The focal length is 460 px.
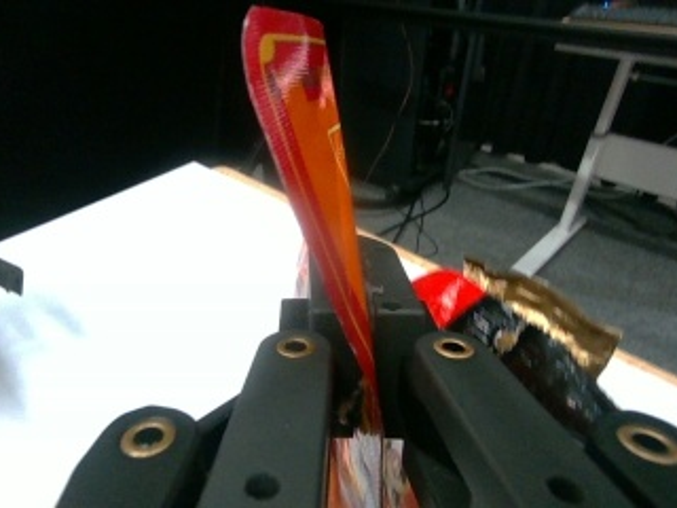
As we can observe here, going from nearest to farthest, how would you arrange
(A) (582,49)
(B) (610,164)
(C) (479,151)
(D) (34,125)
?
1. (A) (582,49)
2. (D) (34,125)
3. (B) (610,164)
4. (C) (479,151)

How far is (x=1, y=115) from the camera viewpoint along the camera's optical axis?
112.3 centimetres

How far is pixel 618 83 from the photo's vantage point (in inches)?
57.50

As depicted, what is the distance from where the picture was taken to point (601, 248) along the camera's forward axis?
1.747 metres

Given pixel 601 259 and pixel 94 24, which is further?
pixel 601 259

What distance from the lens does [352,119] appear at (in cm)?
171.7

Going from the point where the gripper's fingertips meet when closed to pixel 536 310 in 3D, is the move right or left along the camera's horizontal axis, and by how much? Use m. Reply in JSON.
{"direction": "right", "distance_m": 0.110}

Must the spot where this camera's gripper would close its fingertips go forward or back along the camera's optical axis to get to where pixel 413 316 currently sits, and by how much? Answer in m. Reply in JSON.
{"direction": "back", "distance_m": 0.033}

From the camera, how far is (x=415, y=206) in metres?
1.972

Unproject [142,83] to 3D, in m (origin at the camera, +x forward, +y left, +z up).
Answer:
(1.394, 0.616, 0.536)

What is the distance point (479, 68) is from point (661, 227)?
0.956 meters

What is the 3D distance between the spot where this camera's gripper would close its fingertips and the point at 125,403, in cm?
37.7

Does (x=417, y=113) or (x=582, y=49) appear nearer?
(x=582, y=49)

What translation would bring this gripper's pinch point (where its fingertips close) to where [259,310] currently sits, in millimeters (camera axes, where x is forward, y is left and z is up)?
(399, 89, -56)

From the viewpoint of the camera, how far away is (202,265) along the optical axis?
1.880 ft

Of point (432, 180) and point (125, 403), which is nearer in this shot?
point (125, 403)

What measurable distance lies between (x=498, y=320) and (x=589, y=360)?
0.071 m

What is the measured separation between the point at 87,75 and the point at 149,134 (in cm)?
26.5

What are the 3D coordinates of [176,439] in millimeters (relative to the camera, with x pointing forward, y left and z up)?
(55, 20, -23)

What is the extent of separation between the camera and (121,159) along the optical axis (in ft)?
4.694

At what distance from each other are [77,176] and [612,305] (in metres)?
1.703

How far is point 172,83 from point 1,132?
534 millimetres

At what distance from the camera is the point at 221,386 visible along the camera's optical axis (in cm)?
42.8

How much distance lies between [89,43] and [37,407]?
3.875 feet

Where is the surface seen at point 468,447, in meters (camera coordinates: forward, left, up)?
(0.057, -0.016, -0.024)

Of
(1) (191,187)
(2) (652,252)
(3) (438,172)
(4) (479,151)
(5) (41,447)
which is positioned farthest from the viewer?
(4) (479,151)

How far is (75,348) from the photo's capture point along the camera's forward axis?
45.6cm
